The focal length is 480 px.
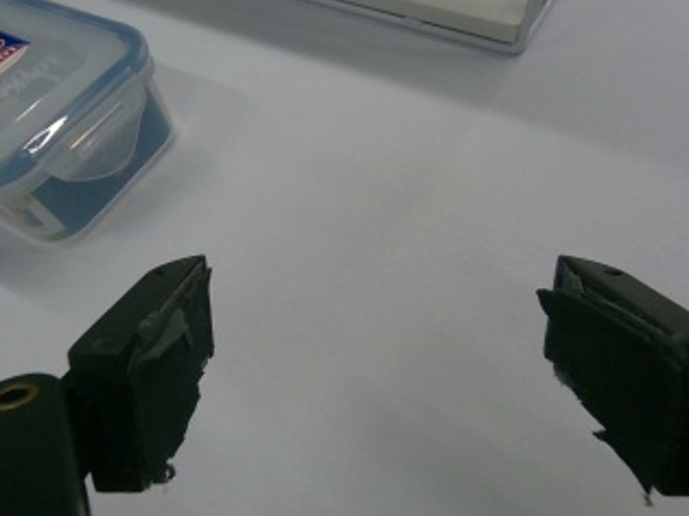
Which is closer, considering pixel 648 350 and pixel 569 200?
pixel 648 350

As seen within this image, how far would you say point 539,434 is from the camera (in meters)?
0.152

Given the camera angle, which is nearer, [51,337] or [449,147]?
[51,337]

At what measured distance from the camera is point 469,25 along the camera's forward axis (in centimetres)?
23.9

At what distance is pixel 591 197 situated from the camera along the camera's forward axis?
19.5cm

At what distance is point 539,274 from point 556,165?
0.055 metres

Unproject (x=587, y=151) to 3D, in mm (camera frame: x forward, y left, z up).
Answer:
(207, -105, 46)

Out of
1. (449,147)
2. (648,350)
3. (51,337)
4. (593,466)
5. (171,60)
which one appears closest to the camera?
(648,350)

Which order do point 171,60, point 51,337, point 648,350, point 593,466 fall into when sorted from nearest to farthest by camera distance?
point 648,350, point 593,466, point 51,337, point 171,60

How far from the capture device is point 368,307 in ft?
0.583

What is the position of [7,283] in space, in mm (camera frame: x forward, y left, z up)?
(193, 139, -10)

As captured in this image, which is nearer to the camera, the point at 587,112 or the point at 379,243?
the point at 379,243

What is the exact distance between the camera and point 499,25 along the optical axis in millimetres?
231

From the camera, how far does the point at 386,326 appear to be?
0.569 feet

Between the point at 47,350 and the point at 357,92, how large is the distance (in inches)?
6.96

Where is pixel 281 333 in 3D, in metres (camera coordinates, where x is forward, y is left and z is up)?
(0.175, 0.023, -0.028)

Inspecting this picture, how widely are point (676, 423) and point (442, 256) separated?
0.123 m

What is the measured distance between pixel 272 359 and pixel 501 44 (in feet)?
0.625

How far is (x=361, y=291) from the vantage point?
0.593ft

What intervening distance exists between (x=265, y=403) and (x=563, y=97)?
191 millimetres

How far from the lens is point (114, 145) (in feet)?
0.605

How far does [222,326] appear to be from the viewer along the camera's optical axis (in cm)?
17.7
